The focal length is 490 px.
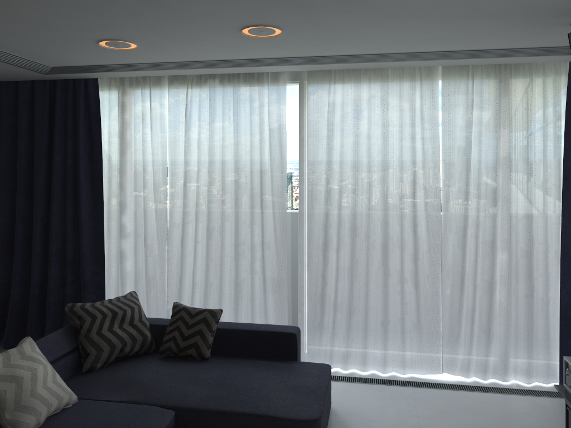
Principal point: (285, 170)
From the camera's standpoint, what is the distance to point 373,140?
4.17 meters

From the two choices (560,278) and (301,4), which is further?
(560,278)

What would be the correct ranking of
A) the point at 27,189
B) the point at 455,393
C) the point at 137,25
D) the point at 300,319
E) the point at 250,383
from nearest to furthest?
the point at 137,25, the point at 250,383, the point at 455,393, the point at 300,319, the point at 27,189

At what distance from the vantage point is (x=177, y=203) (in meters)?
4.51

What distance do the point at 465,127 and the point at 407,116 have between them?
1.51 ft

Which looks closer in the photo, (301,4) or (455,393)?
(301,4)

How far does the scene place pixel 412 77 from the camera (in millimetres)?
4052

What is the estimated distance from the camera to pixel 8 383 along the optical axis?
2570mm

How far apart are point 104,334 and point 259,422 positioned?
4.36 ft

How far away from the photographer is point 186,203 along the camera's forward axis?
4.43 metres

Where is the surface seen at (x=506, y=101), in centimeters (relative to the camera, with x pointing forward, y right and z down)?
(398, 178, -56)

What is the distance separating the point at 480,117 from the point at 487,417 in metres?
2.21

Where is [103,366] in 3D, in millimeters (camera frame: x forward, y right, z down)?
(3457, -1278, 1383)

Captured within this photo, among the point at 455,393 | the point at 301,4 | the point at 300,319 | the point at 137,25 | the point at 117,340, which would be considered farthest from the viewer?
the point at 300,319

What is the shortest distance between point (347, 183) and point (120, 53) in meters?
2.08

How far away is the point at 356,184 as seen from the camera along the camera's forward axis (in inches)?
162

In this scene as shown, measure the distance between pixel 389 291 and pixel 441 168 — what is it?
1.14 m

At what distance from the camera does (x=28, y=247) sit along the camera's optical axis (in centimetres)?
472

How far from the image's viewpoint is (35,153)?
4620mm

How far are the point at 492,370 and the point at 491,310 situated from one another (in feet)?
1.65

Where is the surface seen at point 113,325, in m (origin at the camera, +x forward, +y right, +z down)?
(3.55, -1.24, 1.12)

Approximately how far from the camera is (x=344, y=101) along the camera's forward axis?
165 inches

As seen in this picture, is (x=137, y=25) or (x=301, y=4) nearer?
(x=301, y=4)
